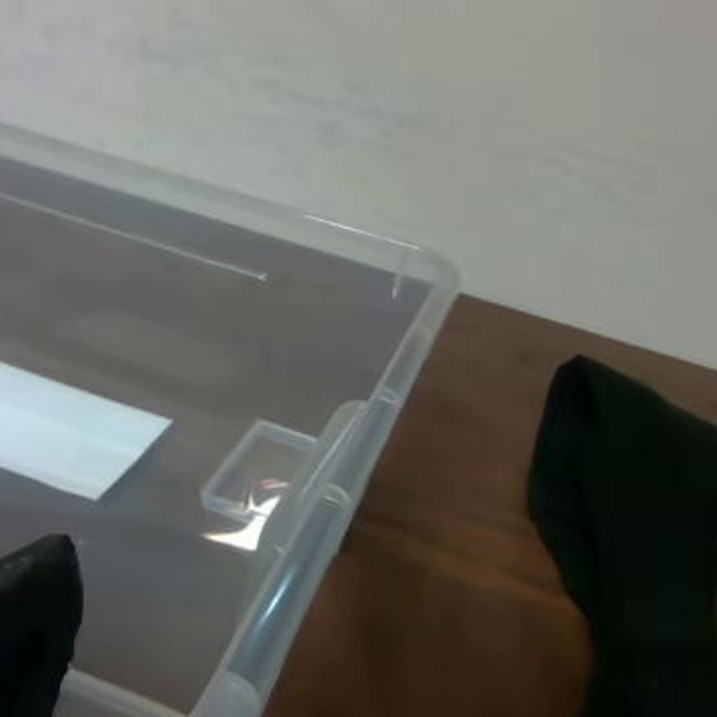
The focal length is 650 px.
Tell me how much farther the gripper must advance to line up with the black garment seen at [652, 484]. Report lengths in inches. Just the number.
9.2
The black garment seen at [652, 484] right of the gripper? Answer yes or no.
yes
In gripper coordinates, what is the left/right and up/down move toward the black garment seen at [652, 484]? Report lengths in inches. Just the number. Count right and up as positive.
(5.7, -5.8)
